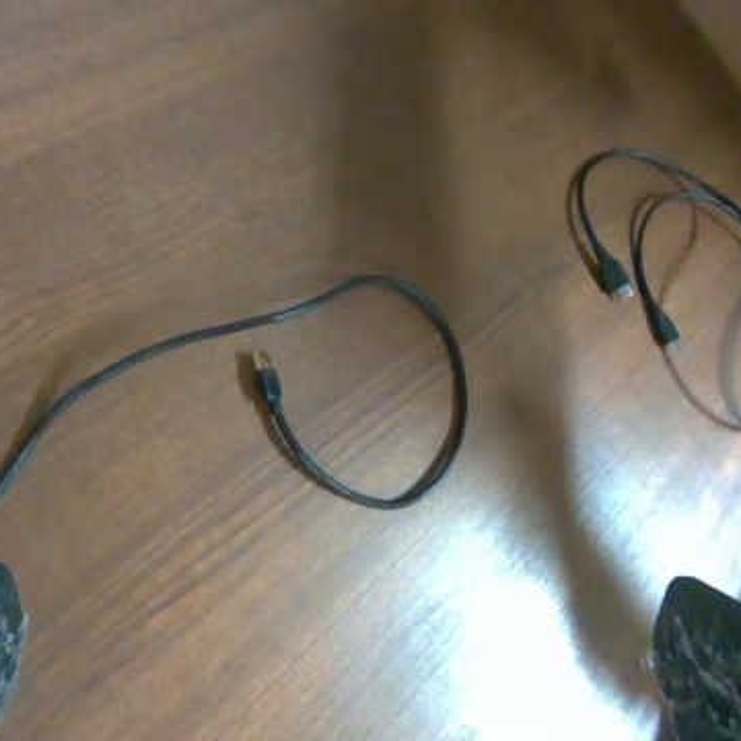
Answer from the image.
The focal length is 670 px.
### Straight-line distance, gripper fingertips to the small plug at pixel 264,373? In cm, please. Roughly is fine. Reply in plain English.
My estimate: 33 cm.

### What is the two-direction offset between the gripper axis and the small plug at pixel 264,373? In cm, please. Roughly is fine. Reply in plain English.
Shift 5 cm to the left and 11 cm down.

